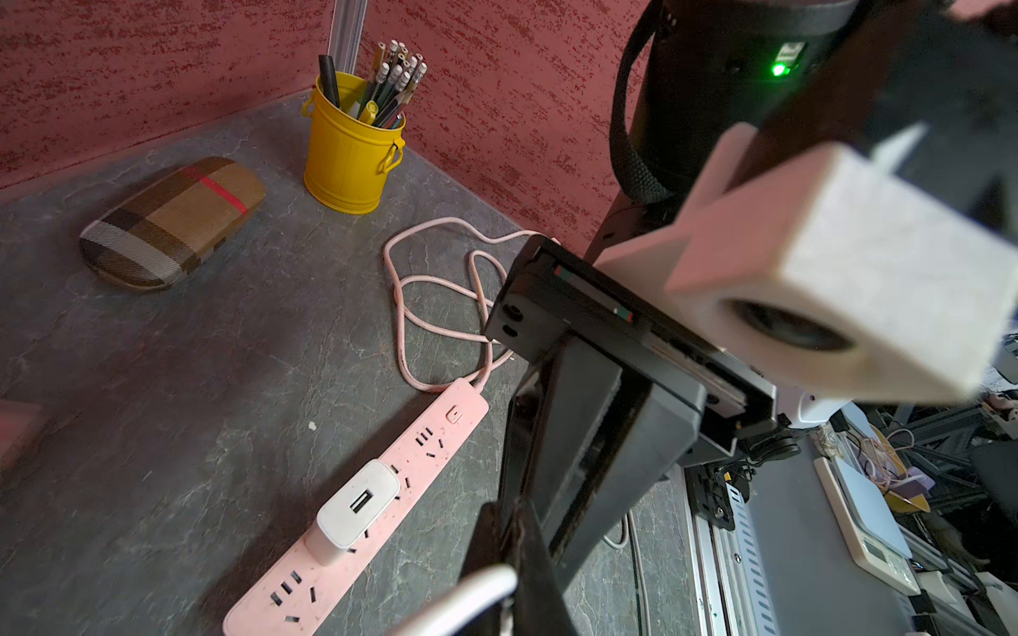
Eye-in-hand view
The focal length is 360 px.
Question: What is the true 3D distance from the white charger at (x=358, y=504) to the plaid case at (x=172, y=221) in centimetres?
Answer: 27.5cm

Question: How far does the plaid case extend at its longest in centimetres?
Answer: 15.5cm

